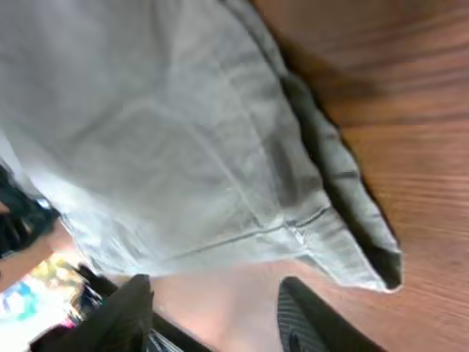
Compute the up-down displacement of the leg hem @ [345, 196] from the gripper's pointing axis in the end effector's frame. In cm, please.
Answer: Up by 1.0 cm
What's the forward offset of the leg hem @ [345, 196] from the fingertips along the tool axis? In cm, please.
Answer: 4.1 cm
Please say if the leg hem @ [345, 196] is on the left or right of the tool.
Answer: Right
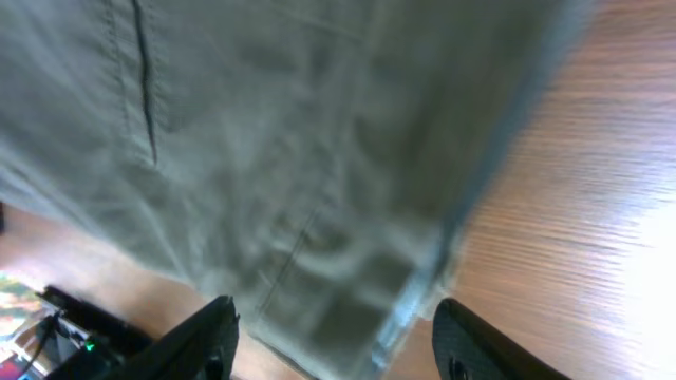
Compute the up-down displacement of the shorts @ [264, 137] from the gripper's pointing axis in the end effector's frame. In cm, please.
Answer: Up by 3.3 cm
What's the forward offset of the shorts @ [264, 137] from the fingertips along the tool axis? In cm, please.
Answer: 6.1 cm
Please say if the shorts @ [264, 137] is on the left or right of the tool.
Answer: Left
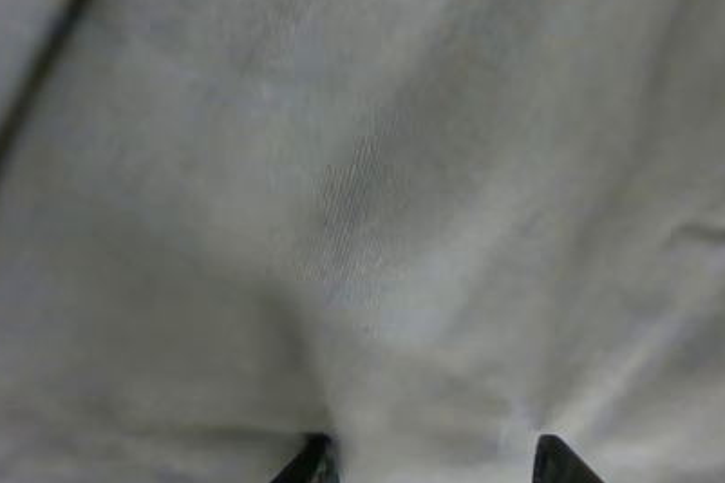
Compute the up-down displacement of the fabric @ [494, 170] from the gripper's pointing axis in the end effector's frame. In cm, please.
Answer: Up by 4.1 cm
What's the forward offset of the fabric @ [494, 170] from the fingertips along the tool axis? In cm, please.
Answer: 2.7 cm
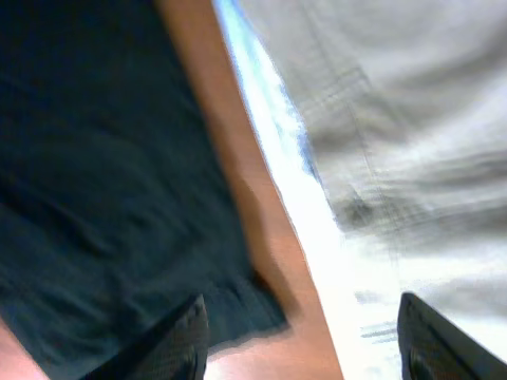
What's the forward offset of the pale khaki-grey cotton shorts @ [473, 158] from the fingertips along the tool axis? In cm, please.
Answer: 15.6 cm
